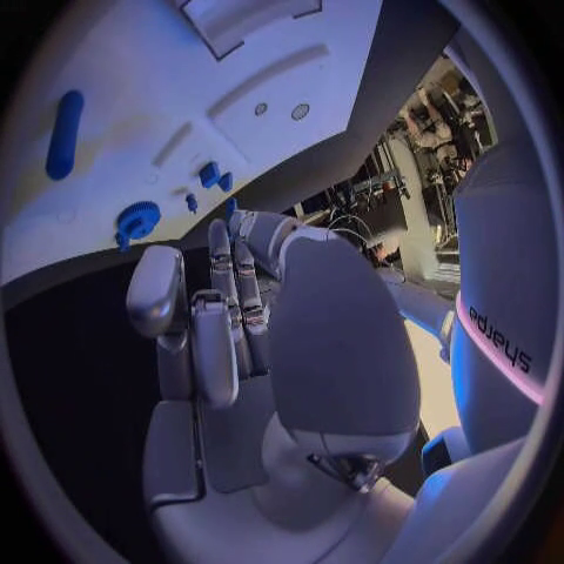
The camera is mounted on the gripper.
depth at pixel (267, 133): 15.5 centimetres.
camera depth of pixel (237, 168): 20.1 centimetres.
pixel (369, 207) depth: 129.5 centimetres.
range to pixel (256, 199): 37.0 centimetres.
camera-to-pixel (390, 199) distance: 118.1 centimetres.
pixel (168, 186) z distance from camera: 15.1 centimetres.
